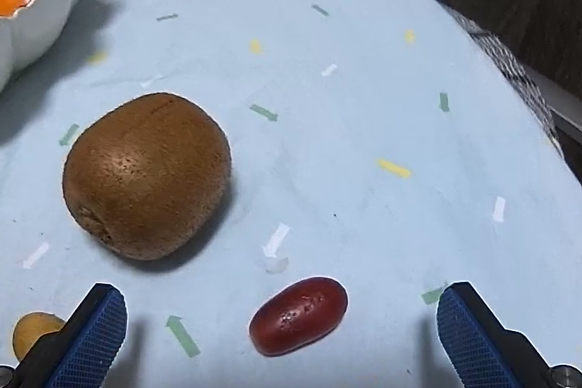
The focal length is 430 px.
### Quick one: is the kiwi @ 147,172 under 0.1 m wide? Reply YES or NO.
YES

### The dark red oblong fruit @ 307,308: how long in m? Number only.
0.033

